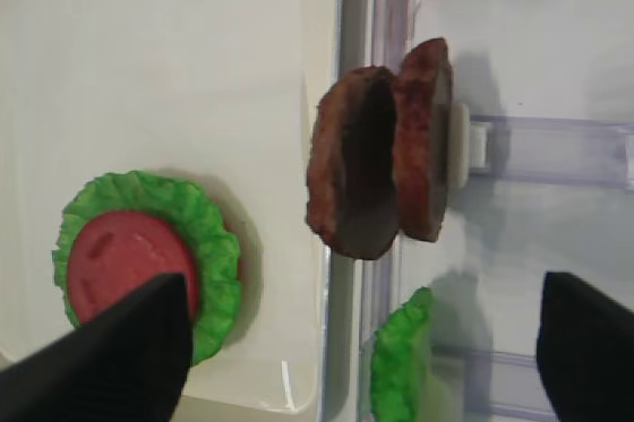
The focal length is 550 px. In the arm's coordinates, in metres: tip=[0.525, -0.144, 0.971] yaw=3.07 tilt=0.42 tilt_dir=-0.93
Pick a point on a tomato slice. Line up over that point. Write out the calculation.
Tomato slice: pixel (121, 249)
Going straight down, the gripper lands at: (439, 236)
Gap right in the picture ~ -0.182 m
Gap up in the picture ~ -0.020 m
Picture right, in the arm's axes = (cos(yaw), sin(yaw)) = (cos(3.07), sin(3.07)) = (-0.997, 0.072)
Picture up, in the arm's axes = (-sin(yaw), cos(yaw)) = (-0.072, -0.997)
Move = gap right * picture right + gap up * picture up = -0.182 * (-0.997, 0.072) + (-0.020) * (-0.072, -0.997) = (0.183, 0.007) m
New position = tip + move = (0.525, -0.144) + (0.183, 0.007) = (0.708, -0.137) m
Distance to move = sqrt(0.183**2 + 0.007**2) = 0.183 m
Already lined up (within 0.02 m)? 0.183 >= 0.02, so no
